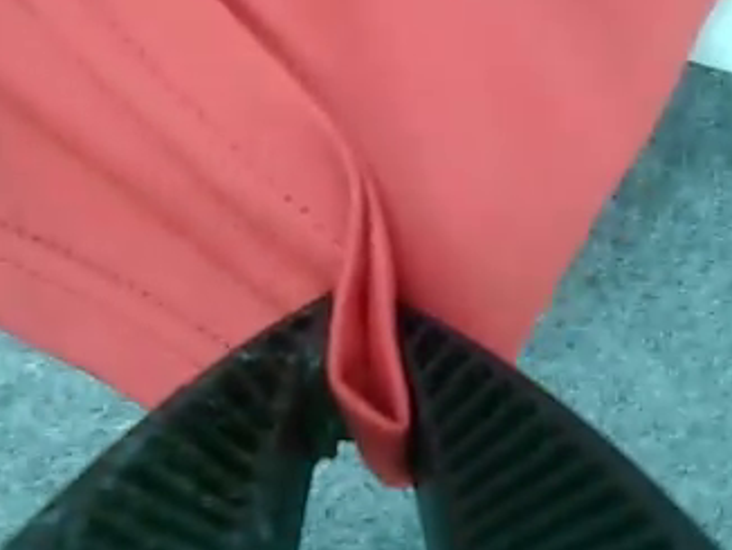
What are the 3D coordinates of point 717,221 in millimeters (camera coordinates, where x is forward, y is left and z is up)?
(182, -64, 10)

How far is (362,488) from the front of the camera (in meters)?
0.20

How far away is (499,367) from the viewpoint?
0.12 metres

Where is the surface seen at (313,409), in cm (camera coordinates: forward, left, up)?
(12.1, 0.6, -1.6)

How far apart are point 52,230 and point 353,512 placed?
7.8 cm

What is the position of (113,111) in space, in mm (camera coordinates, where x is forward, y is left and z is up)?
(150, 37, 24)

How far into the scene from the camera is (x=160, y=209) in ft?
0.51

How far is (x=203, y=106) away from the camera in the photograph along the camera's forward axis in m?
0.15

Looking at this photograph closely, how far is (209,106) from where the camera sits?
147 millimetres

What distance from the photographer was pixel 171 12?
145 millimetres

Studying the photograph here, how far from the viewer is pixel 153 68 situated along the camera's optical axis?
0.15 meters

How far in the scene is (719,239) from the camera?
183 mm

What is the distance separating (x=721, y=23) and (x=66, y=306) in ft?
0.35

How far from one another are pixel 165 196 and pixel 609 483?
82 mm

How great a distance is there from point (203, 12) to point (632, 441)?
0.11 meters

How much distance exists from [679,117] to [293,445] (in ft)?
0.33

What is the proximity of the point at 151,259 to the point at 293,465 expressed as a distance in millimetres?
58

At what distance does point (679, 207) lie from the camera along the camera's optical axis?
0.18m
